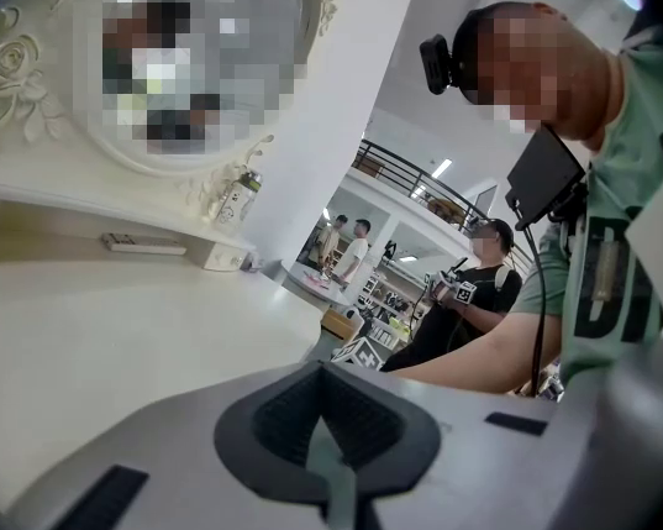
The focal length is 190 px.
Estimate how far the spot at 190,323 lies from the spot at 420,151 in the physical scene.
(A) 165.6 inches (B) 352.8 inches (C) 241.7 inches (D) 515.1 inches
C
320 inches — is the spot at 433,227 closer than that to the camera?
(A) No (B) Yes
B
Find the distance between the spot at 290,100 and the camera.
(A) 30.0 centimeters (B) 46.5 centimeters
B
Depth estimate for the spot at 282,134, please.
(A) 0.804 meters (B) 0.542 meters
B
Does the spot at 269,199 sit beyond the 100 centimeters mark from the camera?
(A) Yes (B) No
B
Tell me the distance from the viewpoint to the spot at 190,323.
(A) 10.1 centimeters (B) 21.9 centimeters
B
